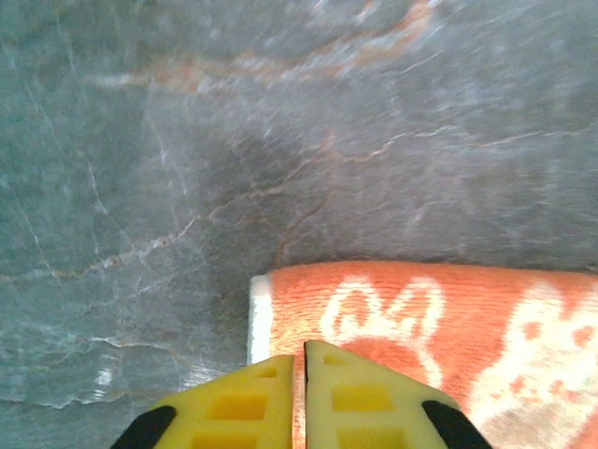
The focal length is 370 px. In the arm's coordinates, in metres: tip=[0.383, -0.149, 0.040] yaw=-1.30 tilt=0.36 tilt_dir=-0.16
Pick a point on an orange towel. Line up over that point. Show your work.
Orange towel: at (503, 339)
Going straight down, the gripper lands at: (288, 326)
Error right in the image: about 0.073 m
Error up in the image: about -0.010 m
Image right, in the arm's axes = (cos(yaw), sin(yaw)) = (cos(-1.30), sin(-1.30)) = (0.267, -0.964)
Image up, in the arm's axes = (-sin(yaw), cos(yaw)) = (0.964, 0.267)
Move = error right * image right + error up * image up = 0.073 * (0.267, -0.964) + (-0.010) * (0.964, 0.267) = (0.010, -0.073) m
Goal = tip + move = (0.383, -0.149) + (0.010, -0.073) = (0.393, -0.222) m
Distance to move = sqrt(0.010^2 + (-0.073)^2) = 0.074 m
Already lined up (within 0.02 m)? 0.074 >= 0.02, so no
